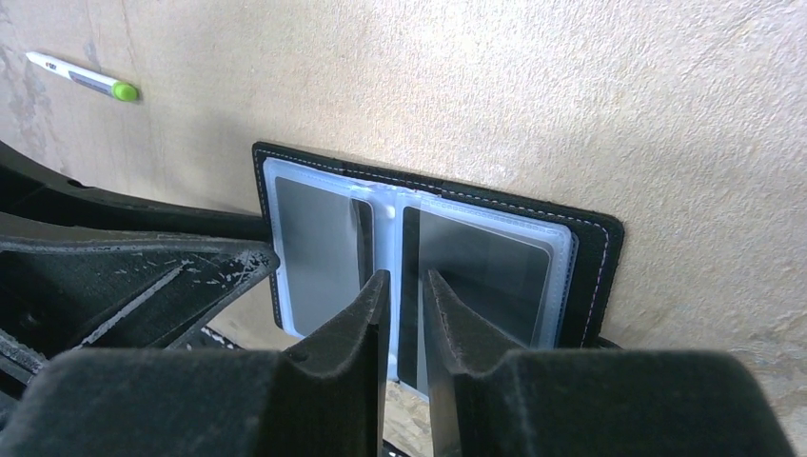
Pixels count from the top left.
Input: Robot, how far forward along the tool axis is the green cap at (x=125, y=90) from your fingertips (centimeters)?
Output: 12.2
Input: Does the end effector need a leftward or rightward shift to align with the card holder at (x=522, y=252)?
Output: right
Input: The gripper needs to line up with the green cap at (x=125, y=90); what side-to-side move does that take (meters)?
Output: left: 0.157
